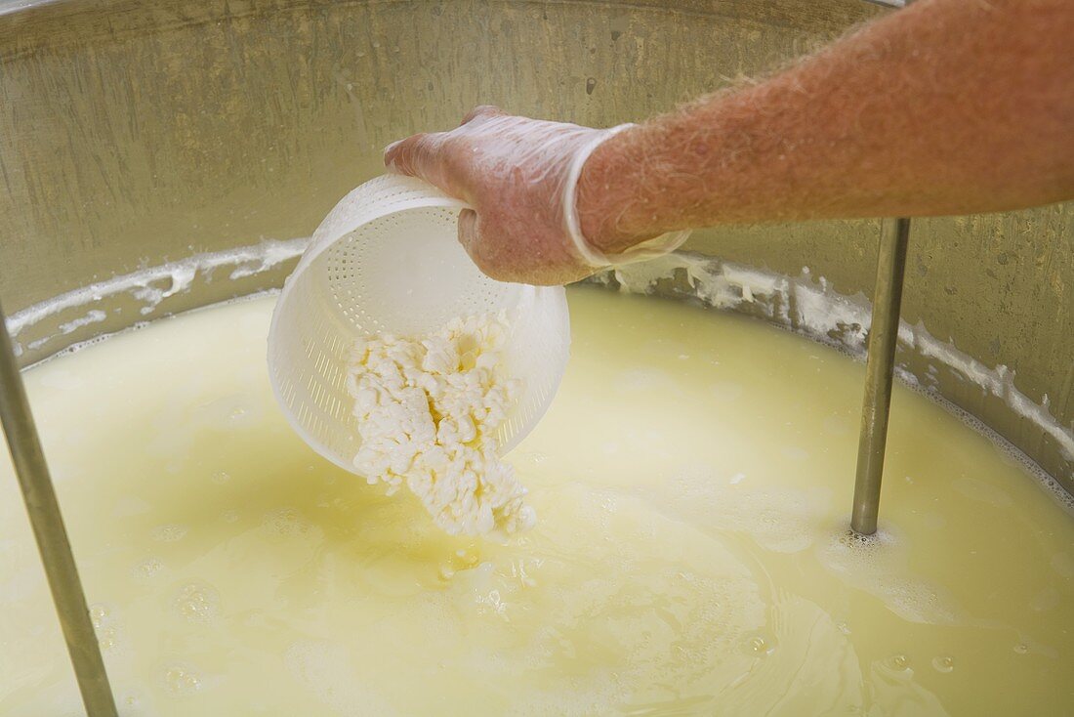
Planning a pinch grasp on the white plastic strainer: how wide is it? Measure in centimetres. Answer in a sentence.
=> I'd put it at 20.3 cm.
how wide would u say the clear plastic glove is
Measure in centimetres. Tell me briefly.
=> The clear plastic glove: about 8.9 cm.
As seen in the photo, which lies farther from the camera: the white plastic strainer or the clear plastic glove? Answer in a sentence.
=> The white plastic strainer, it's more distant.
